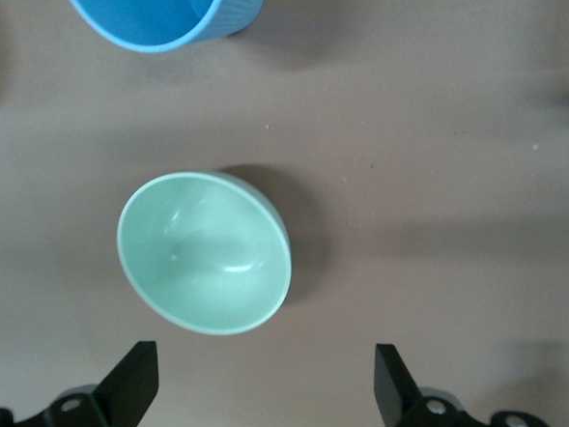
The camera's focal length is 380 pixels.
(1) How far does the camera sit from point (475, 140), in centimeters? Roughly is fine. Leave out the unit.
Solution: 26
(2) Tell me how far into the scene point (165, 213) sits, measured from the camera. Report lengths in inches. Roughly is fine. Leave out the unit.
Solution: 12
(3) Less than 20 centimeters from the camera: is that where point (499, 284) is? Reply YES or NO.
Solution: NO.
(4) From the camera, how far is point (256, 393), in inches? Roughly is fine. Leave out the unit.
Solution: 16
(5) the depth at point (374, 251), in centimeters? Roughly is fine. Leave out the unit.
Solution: 31
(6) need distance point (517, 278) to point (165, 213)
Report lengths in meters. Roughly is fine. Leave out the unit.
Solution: 0.29
